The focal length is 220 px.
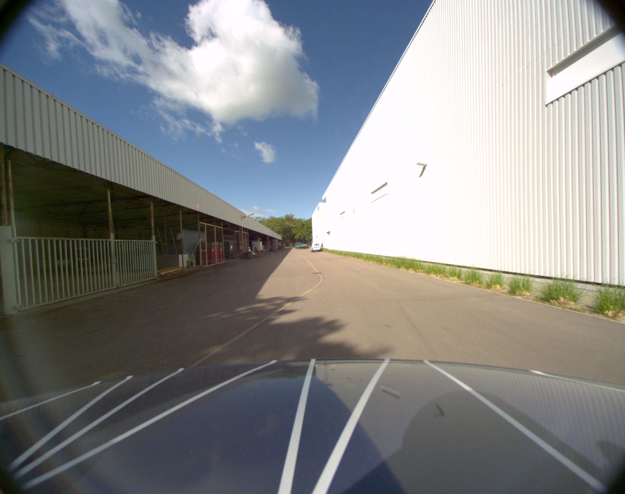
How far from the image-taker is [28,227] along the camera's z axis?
17.0 m

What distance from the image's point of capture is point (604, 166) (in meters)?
5.63

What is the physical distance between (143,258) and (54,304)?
3711 mm

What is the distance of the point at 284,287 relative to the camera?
9.05 metres

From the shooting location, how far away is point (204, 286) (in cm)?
949

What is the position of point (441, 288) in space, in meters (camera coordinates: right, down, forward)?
(4.38, 1.32, 7.55)

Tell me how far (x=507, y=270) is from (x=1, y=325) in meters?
14.8

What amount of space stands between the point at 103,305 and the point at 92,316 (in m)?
1.11

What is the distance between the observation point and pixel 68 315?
5.58 metres

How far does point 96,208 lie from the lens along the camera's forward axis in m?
14.5

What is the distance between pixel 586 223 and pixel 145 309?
12481mm

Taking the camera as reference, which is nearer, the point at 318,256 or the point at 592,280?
the point at 592,280

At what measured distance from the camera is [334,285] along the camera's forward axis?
29.7 feet

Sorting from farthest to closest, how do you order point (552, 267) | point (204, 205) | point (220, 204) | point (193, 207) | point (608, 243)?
point (220, 204)
point (204, 205)
point (193, 207)
point (552, 267)
point (608, 243)

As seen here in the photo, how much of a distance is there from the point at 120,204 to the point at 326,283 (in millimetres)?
17159

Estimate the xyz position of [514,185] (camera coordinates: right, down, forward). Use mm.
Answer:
(7268, -2310, 7945)

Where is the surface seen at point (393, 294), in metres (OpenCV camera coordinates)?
(2.58, 1.45, 7.10)

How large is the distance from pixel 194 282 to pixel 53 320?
17.9 ft

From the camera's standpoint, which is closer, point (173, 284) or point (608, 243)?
point (608, 243)

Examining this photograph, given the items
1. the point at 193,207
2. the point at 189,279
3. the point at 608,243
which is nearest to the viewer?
the point at 608,243

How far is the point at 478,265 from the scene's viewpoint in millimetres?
9662

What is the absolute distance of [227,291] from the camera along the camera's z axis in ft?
26.8

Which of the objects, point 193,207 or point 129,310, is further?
point 193,207
